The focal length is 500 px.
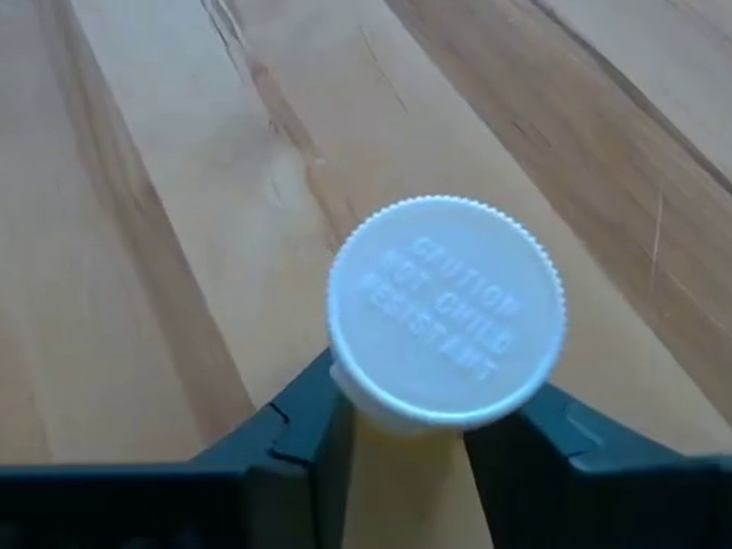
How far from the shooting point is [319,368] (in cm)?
8.9

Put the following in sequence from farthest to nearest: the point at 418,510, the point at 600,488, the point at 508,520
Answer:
the point at 418,510, the point at 508,520, the point at 600,488

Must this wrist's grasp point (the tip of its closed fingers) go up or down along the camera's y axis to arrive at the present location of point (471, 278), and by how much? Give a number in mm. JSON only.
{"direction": "up", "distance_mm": 18}

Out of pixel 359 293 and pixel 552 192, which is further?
pixel 552 192

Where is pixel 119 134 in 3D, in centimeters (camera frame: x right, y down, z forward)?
(-7.2, -4.1, 14.3)

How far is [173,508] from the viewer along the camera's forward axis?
35 millimetres

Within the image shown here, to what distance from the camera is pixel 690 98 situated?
0.460 feet

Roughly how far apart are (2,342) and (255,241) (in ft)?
0.221

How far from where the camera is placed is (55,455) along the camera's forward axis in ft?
0.367

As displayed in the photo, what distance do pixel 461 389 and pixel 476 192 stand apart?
8.5 centimetres

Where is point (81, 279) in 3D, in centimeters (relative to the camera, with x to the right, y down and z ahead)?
(-7.4, 0.1, 12.7)

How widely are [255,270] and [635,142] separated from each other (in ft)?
0.357

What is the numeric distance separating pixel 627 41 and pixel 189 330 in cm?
15.0

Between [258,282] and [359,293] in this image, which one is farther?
[258,282]

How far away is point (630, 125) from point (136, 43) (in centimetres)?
15.1

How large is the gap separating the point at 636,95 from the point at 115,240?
15.1 centimetres

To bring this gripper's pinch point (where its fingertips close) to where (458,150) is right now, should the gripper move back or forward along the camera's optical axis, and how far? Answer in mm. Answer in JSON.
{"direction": "forward", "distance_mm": 28}

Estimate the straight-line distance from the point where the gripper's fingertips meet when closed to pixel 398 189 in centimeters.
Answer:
4.8

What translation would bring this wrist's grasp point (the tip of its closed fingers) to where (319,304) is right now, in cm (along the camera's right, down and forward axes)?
(-2.2, -1.1, 1.4)

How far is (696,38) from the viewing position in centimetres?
14.8

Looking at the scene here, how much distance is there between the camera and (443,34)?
0.498 ft

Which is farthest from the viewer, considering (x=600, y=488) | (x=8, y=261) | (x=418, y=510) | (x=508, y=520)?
(x=8, y=261)

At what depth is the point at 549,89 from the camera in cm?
14.3

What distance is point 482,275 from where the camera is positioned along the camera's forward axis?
6.0 cm

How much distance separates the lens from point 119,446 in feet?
0.368

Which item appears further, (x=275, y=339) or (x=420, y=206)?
(x=275, y=339)

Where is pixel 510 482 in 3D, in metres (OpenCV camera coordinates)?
(0.022, 0.032, 0.076)
